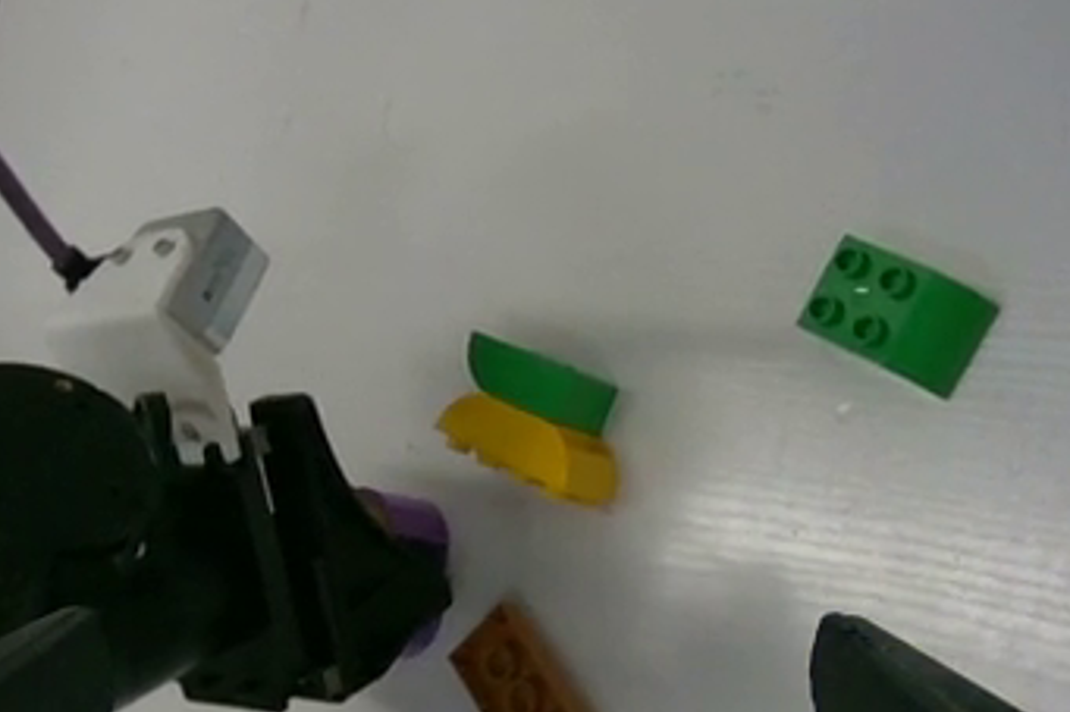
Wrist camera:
Sliding the camera sideways to get the green square brick located at (892, 312) out of the shot quickest, which way should it move, right or left?
A) left
B) right
A)
If a visual-servo error is the loose brown-orange brick located at (531, 697)'s pixel position minus the green square brick located at (892, 312)'s, does the x part of that error point left or right?
A) right
B) left
B)
